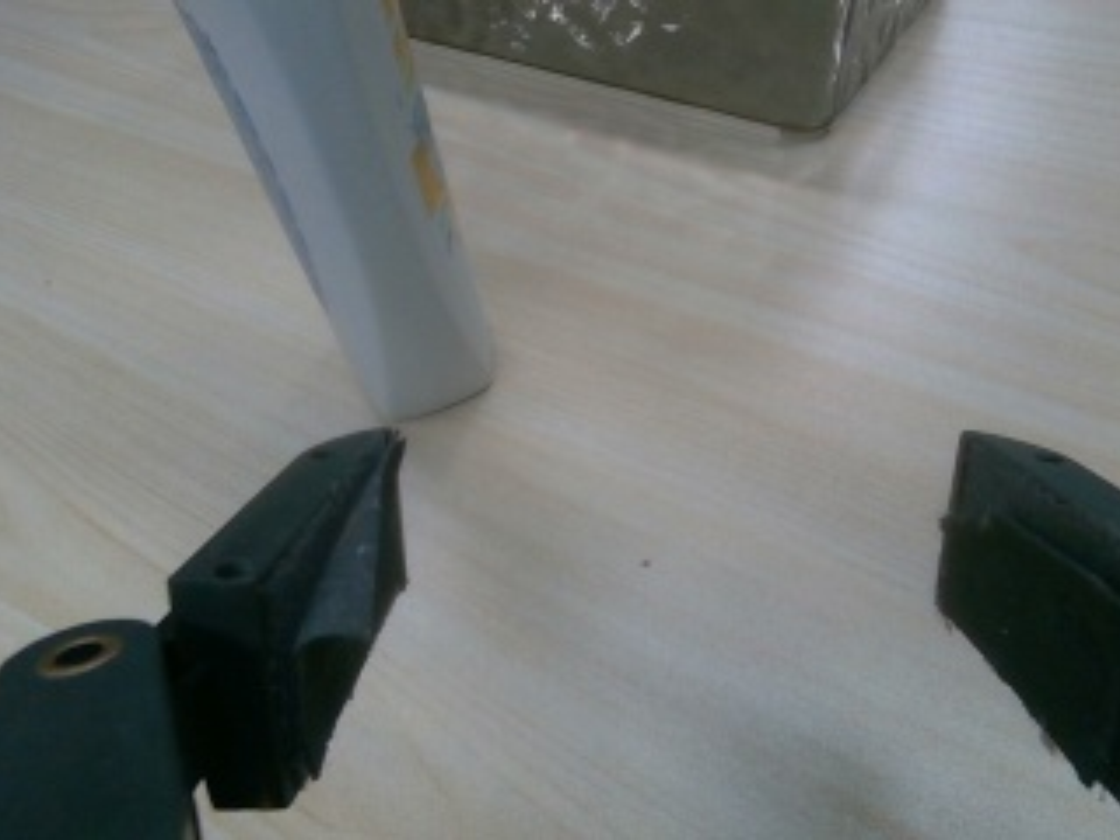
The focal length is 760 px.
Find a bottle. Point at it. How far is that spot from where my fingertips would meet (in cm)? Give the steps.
Where the fingertips would meet: at (660, 478), depth ≈ 11.2 cm
Bottle: at (306, 61), depth ≈ 11.1 cm
Ahead = object depth - fingertip depth = 11.1 - 11.2 = -0.1 cm
Right of the fingertips ≈ -5.2 cm
Down from the fingertips ≈ -6.1 cm
Straight-line distance = √(ahead² + right² + down²) = √((-0.1)² + (-5.2)² + (-6.1)²) = 8.0 cm
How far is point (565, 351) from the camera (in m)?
0.194
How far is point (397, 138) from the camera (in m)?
0.127
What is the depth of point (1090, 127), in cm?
23.7
